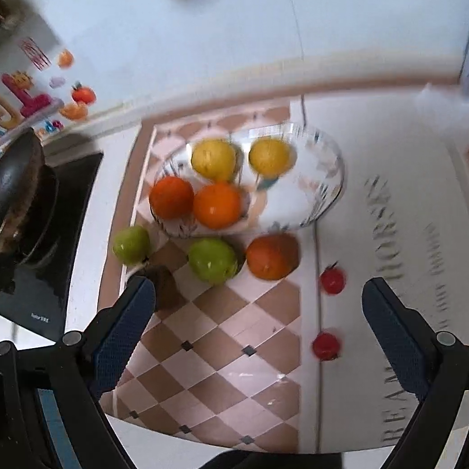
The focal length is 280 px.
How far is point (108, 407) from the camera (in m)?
0.284
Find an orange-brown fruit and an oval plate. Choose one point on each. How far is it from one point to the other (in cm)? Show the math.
Orange-brown fruit: at (273, 255), depth ≈ 28.9 cm
Oval plate: at (293, 200), depth ≈ 35.7 cm
Difference across the image ≈ 6.5 cm
Depth difference = 35.7 - 28.9 = 6.8 cm
Total distance = √(difference across the image² + depth difference²) = √(6.5² + 6.8²) = 9.4 cm
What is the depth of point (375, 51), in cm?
39.7
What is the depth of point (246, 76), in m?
0.450
